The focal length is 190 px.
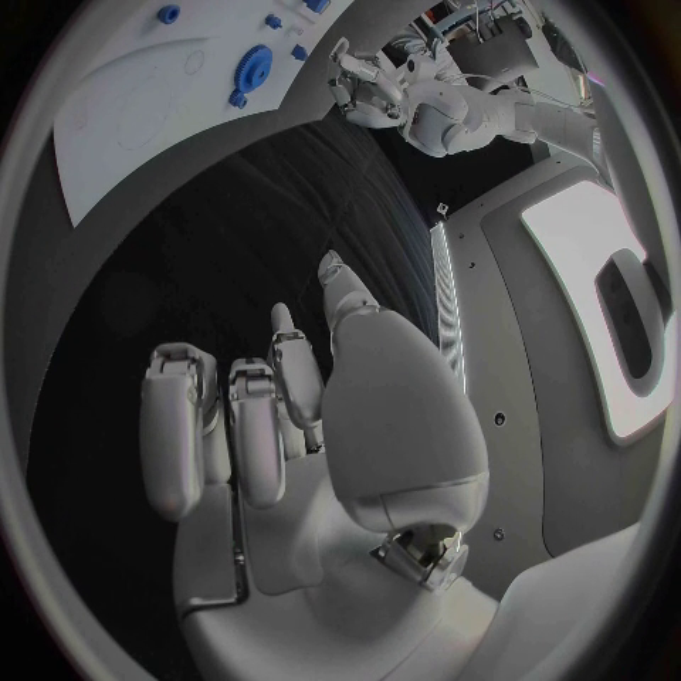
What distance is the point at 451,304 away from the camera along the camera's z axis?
1.728 m

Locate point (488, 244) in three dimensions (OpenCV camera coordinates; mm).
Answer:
(1738, -859, 1651)

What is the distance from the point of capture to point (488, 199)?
1907 millimetres

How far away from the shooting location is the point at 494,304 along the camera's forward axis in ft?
4.436

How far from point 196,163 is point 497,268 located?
224.4cm

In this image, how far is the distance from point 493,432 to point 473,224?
2.141m

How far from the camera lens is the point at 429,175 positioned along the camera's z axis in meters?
2.234

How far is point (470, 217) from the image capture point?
2086mm

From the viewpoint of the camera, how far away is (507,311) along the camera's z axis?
1.221m

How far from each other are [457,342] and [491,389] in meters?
0.469

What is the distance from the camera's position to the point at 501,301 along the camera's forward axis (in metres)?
1.299

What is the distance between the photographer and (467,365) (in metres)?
1.345

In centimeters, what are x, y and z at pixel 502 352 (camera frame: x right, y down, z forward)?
(129.6, 7.9, 114.1)

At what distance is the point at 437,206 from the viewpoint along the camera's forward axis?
8.240 ft

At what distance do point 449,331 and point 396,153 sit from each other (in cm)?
213.8

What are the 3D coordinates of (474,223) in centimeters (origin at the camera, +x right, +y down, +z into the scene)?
(185.9, -123.9, 197.3)
